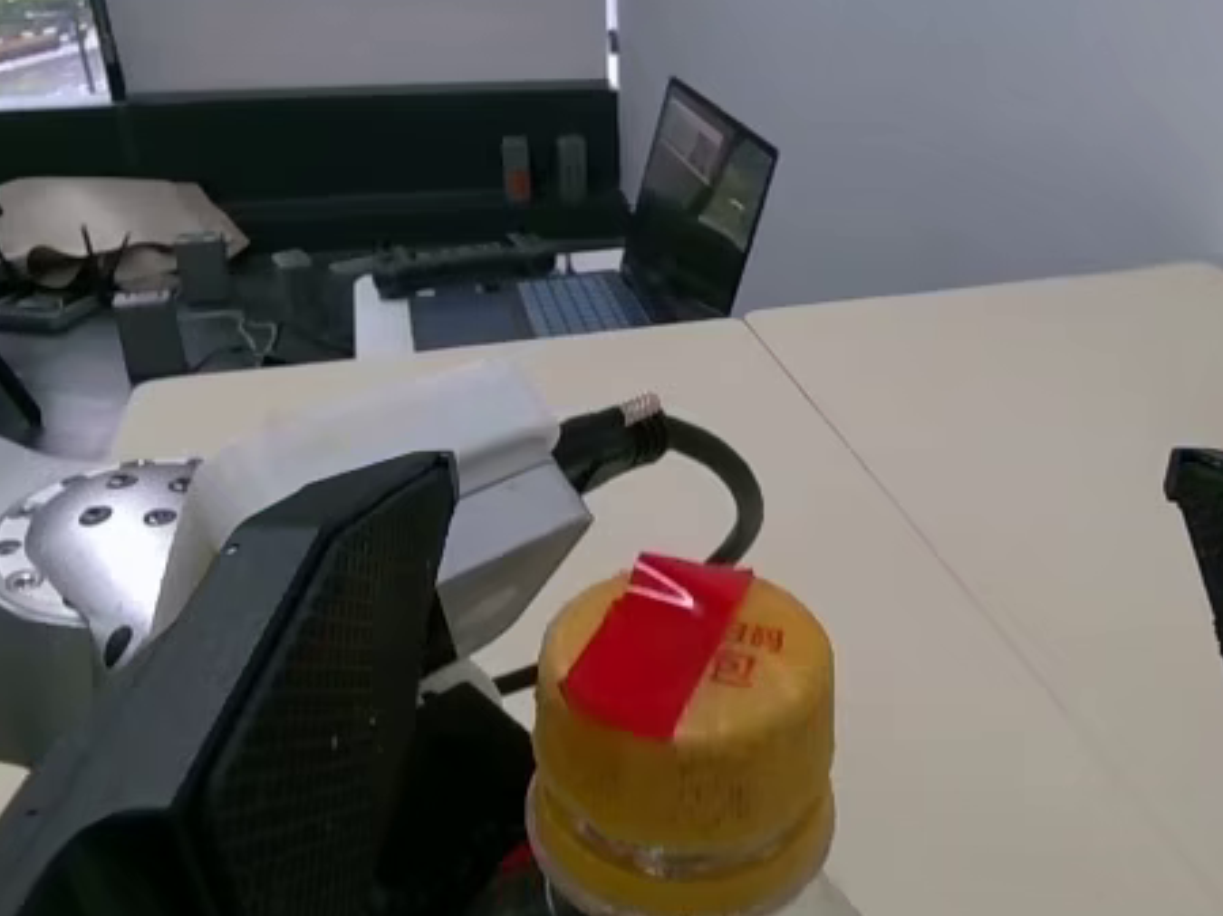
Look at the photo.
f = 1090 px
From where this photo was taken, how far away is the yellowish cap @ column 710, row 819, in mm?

91 millimeters

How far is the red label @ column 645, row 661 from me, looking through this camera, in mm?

95 millimeters

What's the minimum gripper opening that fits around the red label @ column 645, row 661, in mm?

11 millimeters

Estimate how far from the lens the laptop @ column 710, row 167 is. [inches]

36.7 inches

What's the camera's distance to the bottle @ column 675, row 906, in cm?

9.5 centimeters

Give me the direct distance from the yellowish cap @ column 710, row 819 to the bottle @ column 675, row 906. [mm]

10 millimeters

